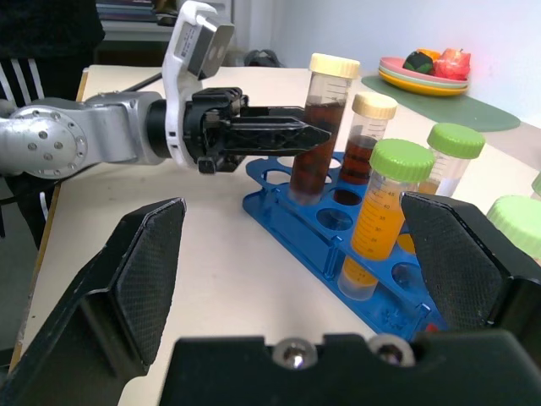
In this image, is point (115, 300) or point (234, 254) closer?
point (115, 300)

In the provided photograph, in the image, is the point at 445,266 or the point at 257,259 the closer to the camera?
the point at 445,266

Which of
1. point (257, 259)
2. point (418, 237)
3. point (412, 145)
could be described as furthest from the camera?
point (257, 259)

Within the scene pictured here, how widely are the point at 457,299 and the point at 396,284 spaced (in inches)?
5.30

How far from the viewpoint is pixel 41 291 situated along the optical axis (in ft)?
0.73

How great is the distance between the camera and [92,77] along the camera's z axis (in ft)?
2.48

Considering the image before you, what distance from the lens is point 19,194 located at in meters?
0.27

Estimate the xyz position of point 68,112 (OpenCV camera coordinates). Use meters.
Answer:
(-0.148, -0.066, 0.245)

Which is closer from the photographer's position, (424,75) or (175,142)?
(175,142)

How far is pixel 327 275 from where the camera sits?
0.816 ft

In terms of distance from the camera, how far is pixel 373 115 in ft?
0.85

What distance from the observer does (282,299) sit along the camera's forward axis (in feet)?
0.79

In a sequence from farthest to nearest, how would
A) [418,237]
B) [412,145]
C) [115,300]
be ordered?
[412,145] → [418,237] → [115,300]

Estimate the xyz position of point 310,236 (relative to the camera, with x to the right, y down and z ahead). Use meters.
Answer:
(0.032, 0.027, 0.254)

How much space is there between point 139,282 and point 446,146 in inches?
8.48

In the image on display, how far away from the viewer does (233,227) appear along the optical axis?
295mm

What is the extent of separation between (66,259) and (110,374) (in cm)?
21.8

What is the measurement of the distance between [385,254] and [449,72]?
665 millimetres

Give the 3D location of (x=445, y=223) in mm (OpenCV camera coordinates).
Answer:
(43, 6, 81)

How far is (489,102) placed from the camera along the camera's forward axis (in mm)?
708

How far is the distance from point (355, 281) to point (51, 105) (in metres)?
0.26

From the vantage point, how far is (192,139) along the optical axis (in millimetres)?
242

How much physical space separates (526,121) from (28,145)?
0.80m
